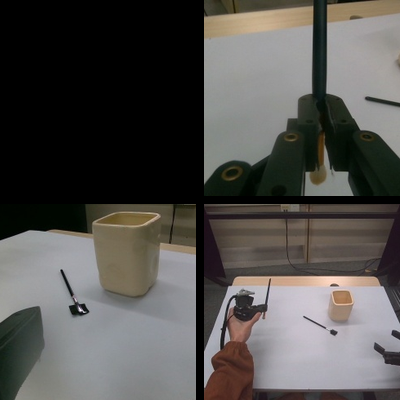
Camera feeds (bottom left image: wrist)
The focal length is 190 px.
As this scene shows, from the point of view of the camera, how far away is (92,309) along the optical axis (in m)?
0.280

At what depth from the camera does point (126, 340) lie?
0.221m

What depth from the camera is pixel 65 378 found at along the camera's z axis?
0.633 feet

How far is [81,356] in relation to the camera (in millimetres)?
213

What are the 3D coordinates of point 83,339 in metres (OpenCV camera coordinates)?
(-0.017, 0.046, 0.234)

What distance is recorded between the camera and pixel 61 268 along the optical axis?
41.4 centimetres

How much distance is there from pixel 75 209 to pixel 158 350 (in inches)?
53.48

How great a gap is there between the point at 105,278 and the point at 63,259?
193 millimetres

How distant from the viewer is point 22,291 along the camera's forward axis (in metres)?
0.349

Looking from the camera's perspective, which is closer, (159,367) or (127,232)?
(159,367)

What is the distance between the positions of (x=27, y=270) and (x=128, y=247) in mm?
266

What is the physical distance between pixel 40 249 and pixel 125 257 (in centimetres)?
35.4

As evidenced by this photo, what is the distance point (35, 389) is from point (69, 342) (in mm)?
62

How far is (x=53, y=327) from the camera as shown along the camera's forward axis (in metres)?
0.259

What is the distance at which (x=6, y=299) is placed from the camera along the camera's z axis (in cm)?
33.4

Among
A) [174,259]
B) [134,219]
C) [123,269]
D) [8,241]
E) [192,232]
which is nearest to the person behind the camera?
[123,269]

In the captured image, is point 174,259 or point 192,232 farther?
point 192,232

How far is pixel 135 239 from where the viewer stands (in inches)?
9.08

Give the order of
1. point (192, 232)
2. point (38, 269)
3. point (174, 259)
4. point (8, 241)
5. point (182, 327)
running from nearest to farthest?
point (182, 327) → point (174, 259) → point (38, 269) → point (8, 241) → point (192, 232)

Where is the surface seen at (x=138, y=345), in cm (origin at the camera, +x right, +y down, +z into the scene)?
(4.7, 5.0, 21.4)

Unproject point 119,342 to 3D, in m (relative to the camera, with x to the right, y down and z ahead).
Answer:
(0.026, 0.048, 0.221)

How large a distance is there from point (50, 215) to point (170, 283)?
1077mm

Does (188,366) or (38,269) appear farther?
(38,269)
